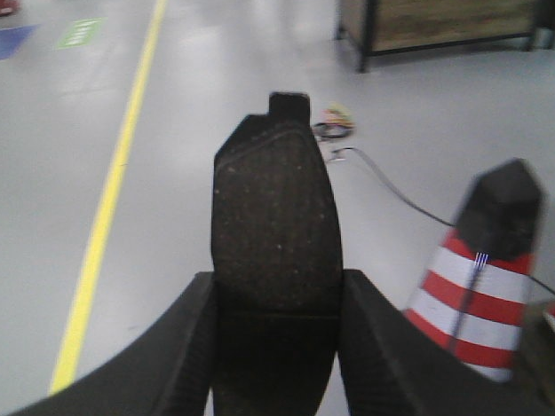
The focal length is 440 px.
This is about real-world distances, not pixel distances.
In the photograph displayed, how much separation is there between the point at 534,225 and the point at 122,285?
1.234 meters

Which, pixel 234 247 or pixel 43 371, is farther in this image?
pixel 43 371

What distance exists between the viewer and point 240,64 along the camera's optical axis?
9.573 feet

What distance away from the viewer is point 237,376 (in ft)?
0.425

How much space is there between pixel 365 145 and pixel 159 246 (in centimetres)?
105.0

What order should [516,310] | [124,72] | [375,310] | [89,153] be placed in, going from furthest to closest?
[124,72] > [89,153] > [516,310] > [375,310]

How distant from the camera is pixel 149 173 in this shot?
2006 millimetres

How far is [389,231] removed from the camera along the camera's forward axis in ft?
5.296

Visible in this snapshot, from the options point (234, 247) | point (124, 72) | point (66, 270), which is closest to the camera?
point (234, 247)

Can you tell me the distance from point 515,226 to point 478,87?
1.924 meters

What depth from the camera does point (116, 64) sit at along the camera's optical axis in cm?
307.7

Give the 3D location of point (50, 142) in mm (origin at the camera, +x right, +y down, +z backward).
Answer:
(-1181, -343, -2294)

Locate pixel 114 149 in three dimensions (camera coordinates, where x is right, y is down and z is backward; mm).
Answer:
(-813, -293, -2191)

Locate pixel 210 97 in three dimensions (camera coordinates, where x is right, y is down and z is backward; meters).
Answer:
(-0.392, -0.655, -2.573)

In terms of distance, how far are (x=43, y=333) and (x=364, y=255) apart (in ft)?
3.464

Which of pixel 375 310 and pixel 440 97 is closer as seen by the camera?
pixel 375 310

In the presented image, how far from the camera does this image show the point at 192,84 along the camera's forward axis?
107.23 inches

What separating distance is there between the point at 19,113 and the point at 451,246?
260.5cm

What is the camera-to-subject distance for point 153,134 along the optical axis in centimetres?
228.2

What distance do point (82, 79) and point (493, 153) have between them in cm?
252.2

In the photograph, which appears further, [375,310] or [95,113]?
[95,113]

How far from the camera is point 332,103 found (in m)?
2.415

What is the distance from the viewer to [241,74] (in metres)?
2.802
